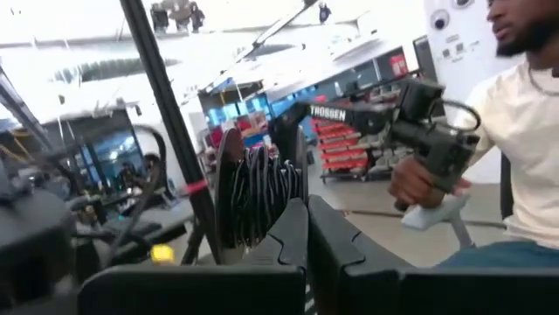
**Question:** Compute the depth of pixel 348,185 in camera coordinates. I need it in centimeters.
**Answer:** Looks like 411.9 centimeters.

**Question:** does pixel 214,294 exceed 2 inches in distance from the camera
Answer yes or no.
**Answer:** no

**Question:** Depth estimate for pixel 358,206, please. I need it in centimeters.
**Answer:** Pixel 358,206 sits about 326.0 centimeters away.

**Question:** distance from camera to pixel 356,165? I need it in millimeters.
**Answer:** The depth is 4030 millimeters.

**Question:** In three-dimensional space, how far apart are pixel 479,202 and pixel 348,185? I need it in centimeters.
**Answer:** Straight line: 184.7 centimeters.

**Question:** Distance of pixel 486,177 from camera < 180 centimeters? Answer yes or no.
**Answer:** no

